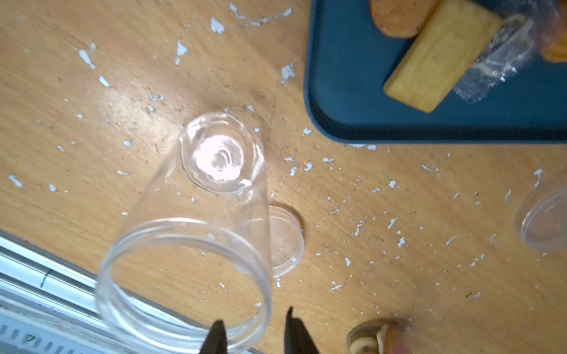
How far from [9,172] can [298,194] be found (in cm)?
21.7

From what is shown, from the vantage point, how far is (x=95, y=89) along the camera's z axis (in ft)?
0.53

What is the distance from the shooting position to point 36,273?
0.21 metres

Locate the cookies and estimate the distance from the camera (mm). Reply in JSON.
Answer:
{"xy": [442, 50], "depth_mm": 169}

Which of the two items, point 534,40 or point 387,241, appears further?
point 387,241

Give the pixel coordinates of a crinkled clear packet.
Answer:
(513, 42)

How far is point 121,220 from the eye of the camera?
20.5 centimetres

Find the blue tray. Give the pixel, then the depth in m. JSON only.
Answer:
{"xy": [340, 66], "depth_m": 0.177}

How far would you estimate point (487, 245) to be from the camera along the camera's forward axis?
0.892 feet

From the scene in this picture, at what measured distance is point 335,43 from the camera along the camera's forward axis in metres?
0.17

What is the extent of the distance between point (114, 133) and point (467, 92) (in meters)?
0.24

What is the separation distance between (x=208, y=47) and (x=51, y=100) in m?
0.11

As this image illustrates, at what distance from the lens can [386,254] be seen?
0.26m

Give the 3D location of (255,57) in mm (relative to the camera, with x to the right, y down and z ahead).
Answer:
(-18, -70, 168)

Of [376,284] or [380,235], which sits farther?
[376,284]

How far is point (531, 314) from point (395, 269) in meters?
0.19

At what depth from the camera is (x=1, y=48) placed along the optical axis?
0.14m

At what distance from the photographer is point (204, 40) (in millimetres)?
159

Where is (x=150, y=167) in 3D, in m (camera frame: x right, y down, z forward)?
(-0.099, -0.007, 0.190)
